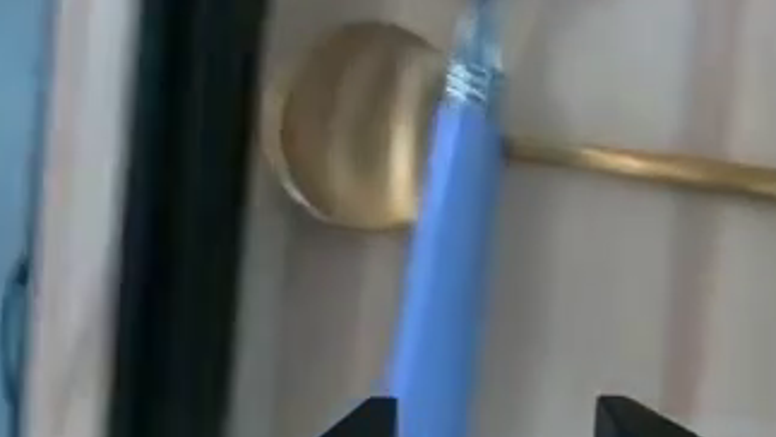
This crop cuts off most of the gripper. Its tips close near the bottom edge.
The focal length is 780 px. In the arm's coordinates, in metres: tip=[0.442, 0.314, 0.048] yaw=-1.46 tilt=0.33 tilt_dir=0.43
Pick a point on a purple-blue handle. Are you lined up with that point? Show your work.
Purple-blue handle: at (436, 332)
Spot straight below the gripper: (508, 387)
Gap right in the image ≈ -0.013 m
Gap up in the image ≈ 0.011 m
Image right, in the arm's axes = (cos(yaw), sin(yaw)) = (cos(-1.46), sin(-1.46)) = (0.111, -0.994)
Image up, in the arm's axes = (-sin(yaw), cos(yaw)) = (0.994, 0.111)
Move = gap right · image right + gap up · image up = -0.013 · (0.111, -0.994) + 0.011 · (0.994, 0.111) = (0.009, 0.014) m
Goal = tip + move = (0.442, 0.314) + (0.009, 0.014) = (0.451, 0.328) m
Length of the move = √(0.009² + 0.014²) = 0.017 m
Lined up (within 0.02 m)? 0.017 < 0.02, so yes
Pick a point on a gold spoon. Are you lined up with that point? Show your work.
Gold spoon: at (349, 114)
Spot straight below the gripper: (508, 387)
Gap right in the image ≈ -0.027 m
Gap up in the image ≈ 0.051 m
Image right, in the arm's axes = (cos(yaw), sin(yaw)) = (cos(-1.46), sin(-1.46)) = (0.111, -0.994)
Image up, in the arm's axes = (-sin(yaw), cos(yaw)) = (0.994, 0.111)
Move = gap right · image right + gap up · image up = -0.027 · (0.111, -0.994) + 0.051 · (0.994, 0.111) = (0.048, 0.032) m
Goal = tip + move = (0.442, 0.314) + (0.048, 0.032) = (0.490, 0.346) m
Length of the move = √(0.048² + 0.032²) = 0.058 m
Lined up (within 0.02 m)? 0.058 ≥ 0.02, so no
